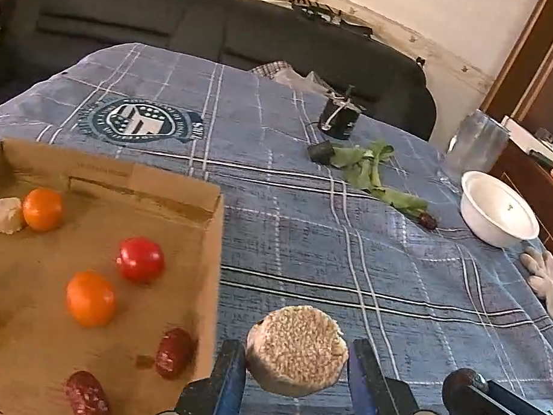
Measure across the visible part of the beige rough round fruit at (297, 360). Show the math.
True size ≈ 2.9 cm
Edge pixels: (279, 309), (310, 393)
Size in the image = √((310 − 279)² + (393 − 309)²) = 90 px
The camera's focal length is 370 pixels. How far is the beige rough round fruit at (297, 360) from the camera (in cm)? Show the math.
Depth = focal length × true size ÷ size in the image = 370 × 2.9 ÷ 90 = 11.9 cm
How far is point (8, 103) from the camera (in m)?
0.310
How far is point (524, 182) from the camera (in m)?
0.987
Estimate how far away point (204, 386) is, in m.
0.093
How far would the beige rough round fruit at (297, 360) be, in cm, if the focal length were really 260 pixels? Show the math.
Depth = focal length × true size ÷ size in the image = 260 × 2.9 ÷ 90 = 8.4 cm
